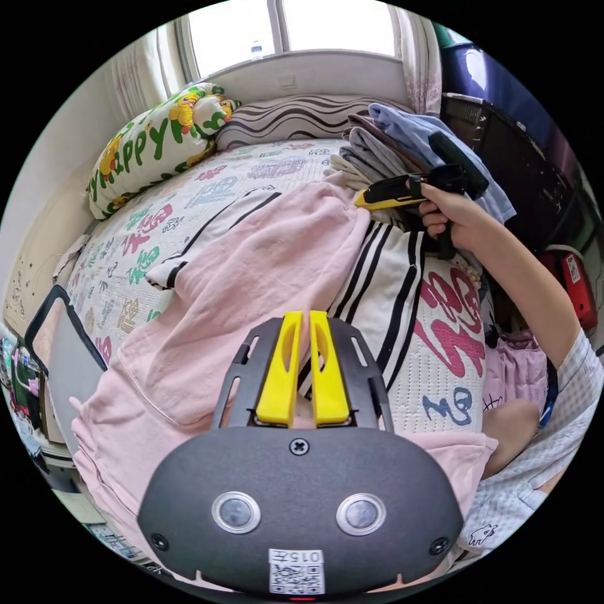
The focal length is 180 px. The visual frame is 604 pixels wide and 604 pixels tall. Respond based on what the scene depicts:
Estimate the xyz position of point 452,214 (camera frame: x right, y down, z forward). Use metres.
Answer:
(0.181, -0.114, 0.153)

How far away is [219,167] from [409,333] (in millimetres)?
764

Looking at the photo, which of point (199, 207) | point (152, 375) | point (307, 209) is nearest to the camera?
point (152, 375)

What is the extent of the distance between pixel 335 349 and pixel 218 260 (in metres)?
0.195

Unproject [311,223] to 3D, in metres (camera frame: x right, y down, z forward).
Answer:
(0.008, -0.113, 0.218)

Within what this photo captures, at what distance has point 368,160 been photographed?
250 millimetres

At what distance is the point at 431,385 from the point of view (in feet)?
0.531

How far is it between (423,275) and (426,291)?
27 mm

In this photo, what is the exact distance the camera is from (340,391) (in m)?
0.069

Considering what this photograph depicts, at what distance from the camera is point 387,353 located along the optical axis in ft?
0.572

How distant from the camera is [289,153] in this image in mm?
459

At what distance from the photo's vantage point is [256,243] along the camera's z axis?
201mm

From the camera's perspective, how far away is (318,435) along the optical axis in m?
0.048

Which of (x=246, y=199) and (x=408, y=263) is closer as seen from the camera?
(x=408, y=263)

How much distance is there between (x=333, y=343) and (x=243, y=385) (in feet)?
0.167

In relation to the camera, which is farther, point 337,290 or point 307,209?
point 307,209

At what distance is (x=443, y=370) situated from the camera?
0.547 feet

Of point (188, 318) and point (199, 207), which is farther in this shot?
point (199, 207)

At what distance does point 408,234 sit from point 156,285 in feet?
1.271

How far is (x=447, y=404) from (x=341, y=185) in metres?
0.386

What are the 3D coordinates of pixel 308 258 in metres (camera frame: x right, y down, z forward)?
(0.004, -0.061, 0.212)

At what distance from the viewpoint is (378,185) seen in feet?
0.692

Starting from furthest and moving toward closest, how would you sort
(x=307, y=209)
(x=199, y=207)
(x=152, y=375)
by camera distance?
(x=199, y=207) → (x=307, y=209) → (x=152, y=375)
